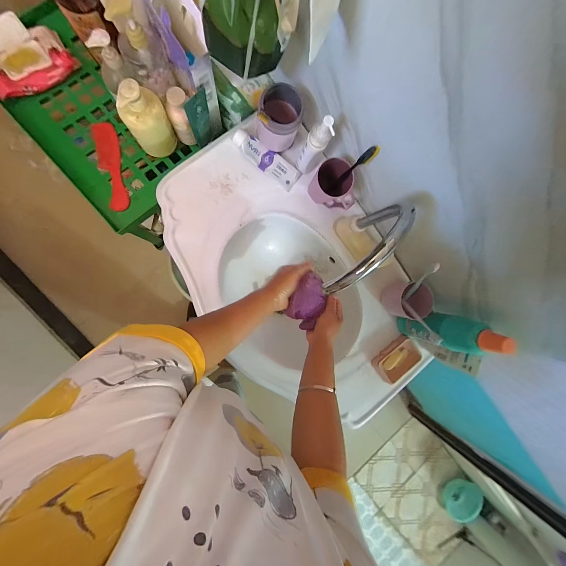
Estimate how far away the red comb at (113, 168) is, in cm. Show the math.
Edges: (101, 122), (120, 212)
Real size: about 22.4 cm
Size in the image = sqrt((120 - 101)^2 + (212 - 122)^2) = 92 px
Focal length: about 250 px
Distance = focal length * real size / size in the image = 250 * 22.4 / 92 = 60.9 cm
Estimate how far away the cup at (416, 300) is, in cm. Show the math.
Edges: (380, 300), (433, 300)
Real size: about 12.7 cm
Size in the image = 433 - 380 = 53 px
Distance = focal length * real size / size in the image = 250 * 12.7 / 53 = 59.9 cm
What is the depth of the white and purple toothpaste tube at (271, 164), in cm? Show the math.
Edges: (234, 134), (295, 183)
Real size: about 18.1 cm
Size in the image = sqrt((295 - 234)^2 + (183 - 134)^2) = 78 px
Distance = focal length * real size / size in the image = 250 * 18.1 / 78 = 58.0 cm
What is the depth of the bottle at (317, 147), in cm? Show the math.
Edges: (333, 118), (297, 169)
Real size: about 13.0 cm
Size in the image = sqrt((333 - 297)^2 + (169 - 118)^2) = 62 px
Distance = focal length * real size / size in the image = 250 * 13.0 / 62 = 52.4 cm
